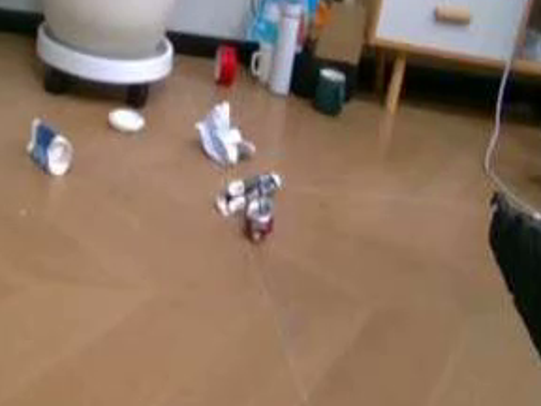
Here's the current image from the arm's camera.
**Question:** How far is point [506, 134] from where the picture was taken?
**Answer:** approx. 2.22 m

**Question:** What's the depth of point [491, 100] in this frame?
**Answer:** approx. 2.51 m

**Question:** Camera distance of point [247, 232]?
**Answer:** approx. 1.27 m

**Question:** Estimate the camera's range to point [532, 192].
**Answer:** approx. 1.82 m

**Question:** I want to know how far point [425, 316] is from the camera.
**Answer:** approx. 1.18 m

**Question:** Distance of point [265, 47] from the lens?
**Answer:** approx. 2.05 m

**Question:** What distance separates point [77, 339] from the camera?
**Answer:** approx. 0.88 m

